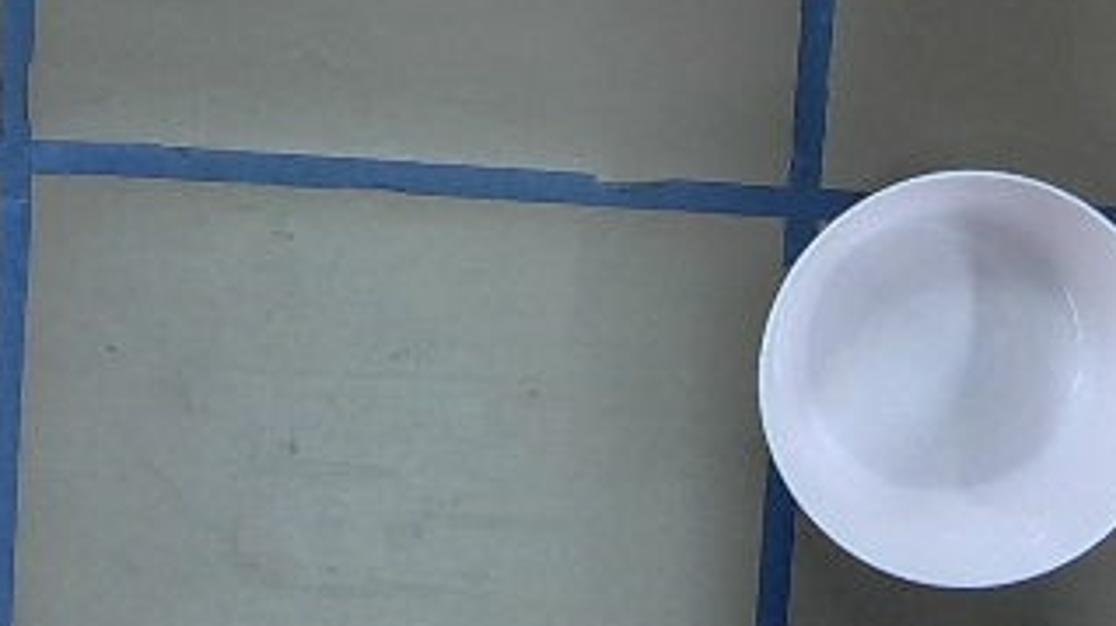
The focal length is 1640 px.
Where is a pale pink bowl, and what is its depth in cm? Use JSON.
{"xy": [967, 372], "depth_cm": 50.1}
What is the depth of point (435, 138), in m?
0.498
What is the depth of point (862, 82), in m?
0.498
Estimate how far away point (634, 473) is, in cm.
50.6
